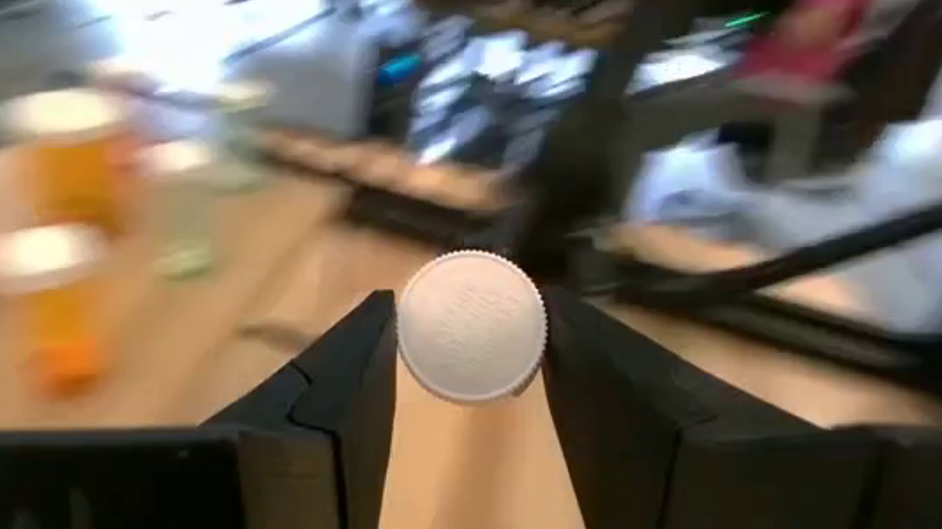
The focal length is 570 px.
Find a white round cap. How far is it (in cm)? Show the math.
Pixel: (471, 323)
Edge pixels: (471, 251), (471, 402)
Size in the image = 402 − 251 = 151 px
True size ≈ 2.7 cm
Distance from the camera = focal length × true size ÷ size in the image = 570 × 2.7 ÷ 151 = 10.2 cm
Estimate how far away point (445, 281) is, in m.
0.103
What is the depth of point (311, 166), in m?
0.680
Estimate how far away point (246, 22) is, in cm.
367.6
